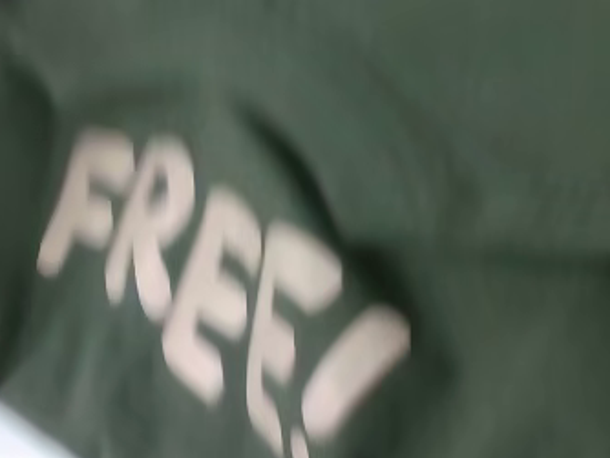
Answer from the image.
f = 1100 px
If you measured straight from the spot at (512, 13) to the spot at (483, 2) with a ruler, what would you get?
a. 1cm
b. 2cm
a
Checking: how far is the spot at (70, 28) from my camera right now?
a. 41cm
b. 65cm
a
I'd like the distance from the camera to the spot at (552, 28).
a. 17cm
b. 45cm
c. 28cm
c
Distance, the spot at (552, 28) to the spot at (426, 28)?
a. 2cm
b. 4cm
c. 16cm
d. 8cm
b
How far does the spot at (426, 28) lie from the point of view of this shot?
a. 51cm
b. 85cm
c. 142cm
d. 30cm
d
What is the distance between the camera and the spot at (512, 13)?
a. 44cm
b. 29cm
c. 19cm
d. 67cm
b
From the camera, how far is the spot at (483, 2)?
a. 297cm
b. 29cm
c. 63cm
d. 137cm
b
